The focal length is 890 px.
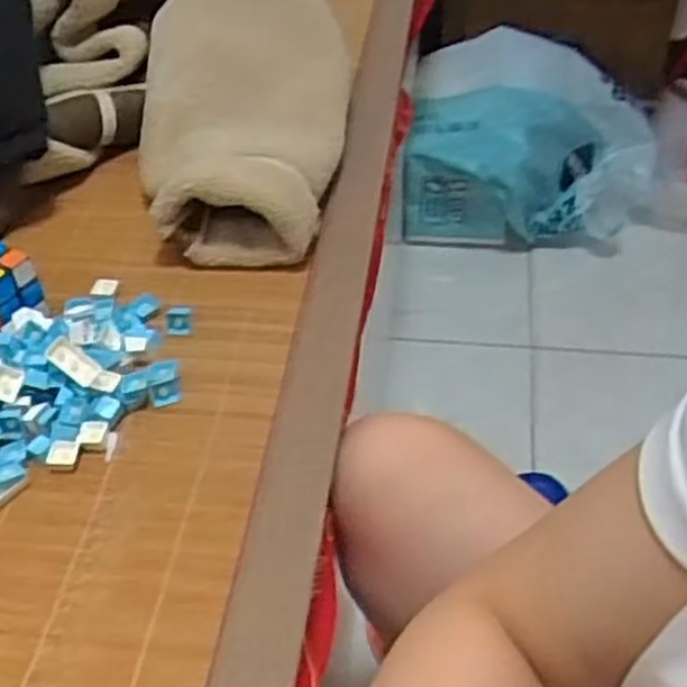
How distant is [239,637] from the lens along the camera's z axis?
491 millimetres

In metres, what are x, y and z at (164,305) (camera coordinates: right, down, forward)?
(-0.137, -0.029, 0.683)

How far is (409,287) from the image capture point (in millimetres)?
1420

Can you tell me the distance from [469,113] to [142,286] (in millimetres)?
860

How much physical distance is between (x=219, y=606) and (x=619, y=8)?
1.32 m

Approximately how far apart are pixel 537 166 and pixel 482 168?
10.8 cm

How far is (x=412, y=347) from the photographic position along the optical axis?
1328 millimetres

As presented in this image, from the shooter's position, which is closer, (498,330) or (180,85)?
(180,85)

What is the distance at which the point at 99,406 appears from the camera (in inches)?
23.55

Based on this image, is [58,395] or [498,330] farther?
[498,330]

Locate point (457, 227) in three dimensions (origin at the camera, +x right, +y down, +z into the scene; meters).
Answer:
(0.186, -0.190, 1.461)

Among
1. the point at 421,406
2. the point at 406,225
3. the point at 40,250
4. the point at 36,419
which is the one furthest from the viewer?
the point at 406,225

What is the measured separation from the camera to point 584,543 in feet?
1.10

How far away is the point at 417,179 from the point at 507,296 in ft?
0.78

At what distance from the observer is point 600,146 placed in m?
1.57

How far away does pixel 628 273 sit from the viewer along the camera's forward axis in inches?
57.32

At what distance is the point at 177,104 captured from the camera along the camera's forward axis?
80.8cm

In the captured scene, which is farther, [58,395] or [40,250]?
[40,250]

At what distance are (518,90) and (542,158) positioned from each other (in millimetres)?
118

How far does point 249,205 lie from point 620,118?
43.36 inches

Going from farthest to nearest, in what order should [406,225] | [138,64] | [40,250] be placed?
[406,225] > [138,64] > [40,250]

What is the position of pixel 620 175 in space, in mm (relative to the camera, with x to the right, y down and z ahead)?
(481, -292, 1558)

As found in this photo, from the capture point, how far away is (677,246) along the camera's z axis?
4.906 feet
